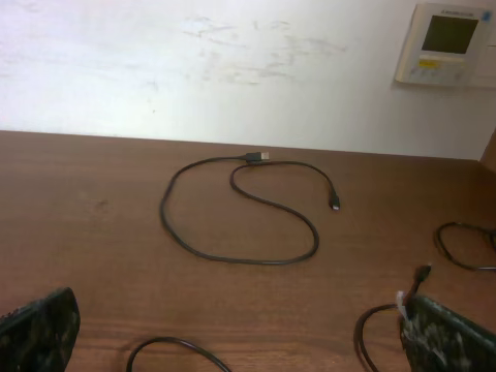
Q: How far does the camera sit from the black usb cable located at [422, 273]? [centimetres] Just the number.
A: 36.1
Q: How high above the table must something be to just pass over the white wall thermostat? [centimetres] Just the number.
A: 24.9
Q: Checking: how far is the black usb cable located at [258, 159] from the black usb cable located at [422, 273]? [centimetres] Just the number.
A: 29.5
